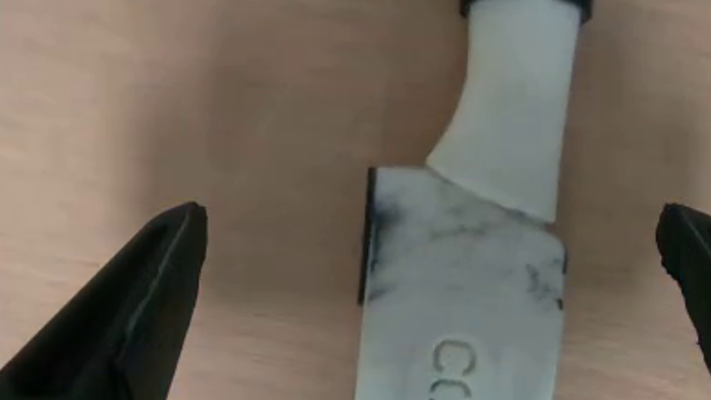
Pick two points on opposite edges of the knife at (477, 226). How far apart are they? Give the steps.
Real size ≈ 4.3 cm
Endpoints: (367, 215), (550, 234)
Apparent size = √((550 - 367)² + (234 - 215)²) = 184 px
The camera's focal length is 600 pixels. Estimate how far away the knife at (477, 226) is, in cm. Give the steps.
Depth = focal length × real size / apparent size = 600 × 4.3 / 184 = 14.0 cm
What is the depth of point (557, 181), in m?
0.14
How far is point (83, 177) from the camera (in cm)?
14.9
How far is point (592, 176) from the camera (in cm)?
15.1
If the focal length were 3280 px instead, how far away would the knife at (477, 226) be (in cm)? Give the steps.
Depth = focal length × real size / apparent size = 3280 × 4.3 / 184 = 76.7 cm
